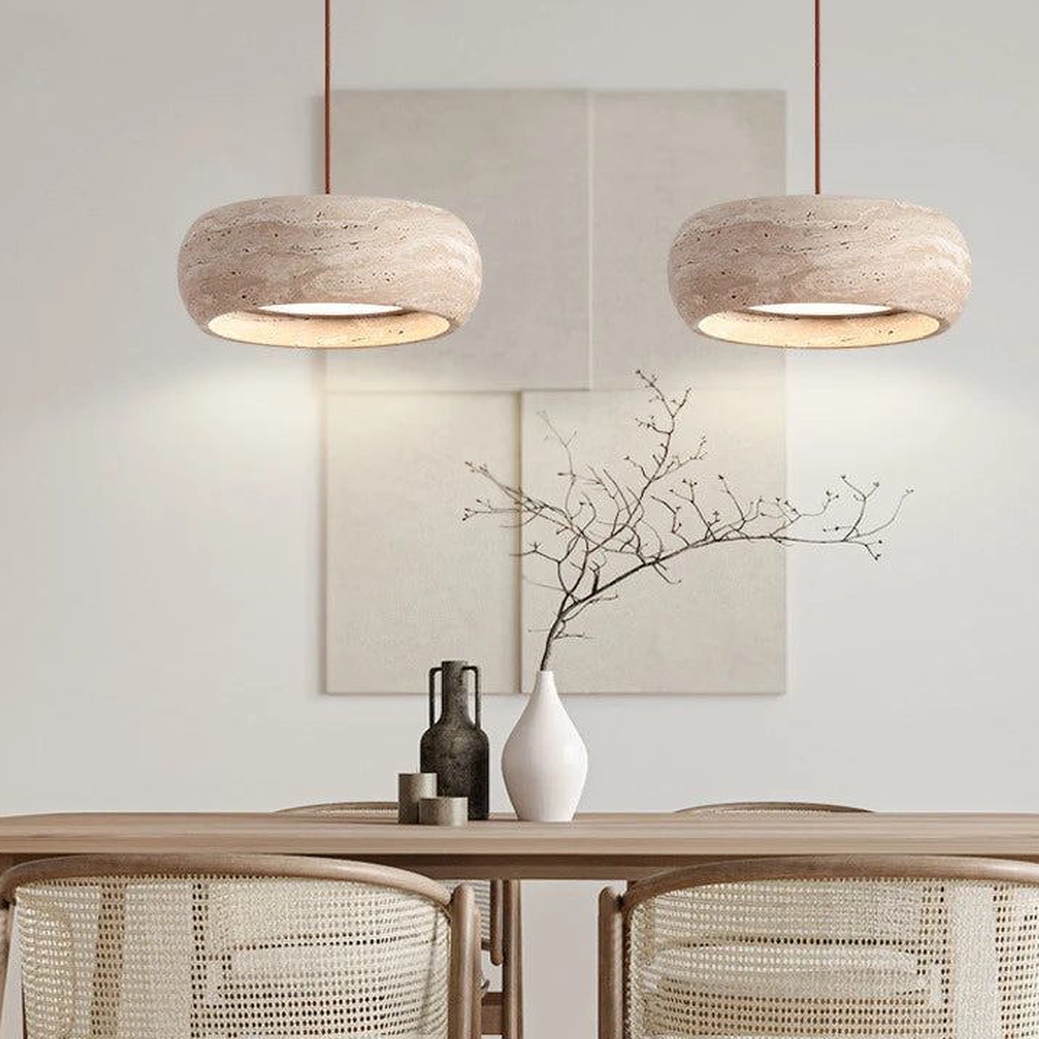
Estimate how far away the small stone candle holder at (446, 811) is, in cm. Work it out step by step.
Edge pixels: (418, 810), (468, 812)
Physical span: about 8.3 cm
Span in pixels = sqrt((468 - 418)^2 + (812 - 810)^2) = 50 px
Focal length: about 1660 px
Depth = focal length * physical span / span in pixels = 1660 * 8.3 / 50 = 275.6 cm
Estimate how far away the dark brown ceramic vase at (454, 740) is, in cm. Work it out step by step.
Edge pixels: (469, 663), (469, 818)
Physical span: about 26.5 cm
Span in pixels = 818 - 663 = 155 px
Depth = focal length * physical span / span in pixels = 1660 * 26.5 / 155 = 283.8 cm
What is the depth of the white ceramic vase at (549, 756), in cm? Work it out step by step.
Edge pixels: (545, 670), (544, 822)
Physical span: about 25.9 cm
Span in pixels = sqrt((545 - 544)^2 + (822 - 670)^2) = 152 px
Depth = focal length * physical span / span in pixels = 1660 * 25.9 / 152 = 282.9 cm
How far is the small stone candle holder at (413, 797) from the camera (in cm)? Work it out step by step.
Edge pixels: (416, 772), (416, 824)
Physical span: about 8.8 cm
Span in pixels = 824 - 772 = 52 px
Depth = focal length * physical span / span in pixels = 1660 * 8.8 / 52 = 280.9 cm
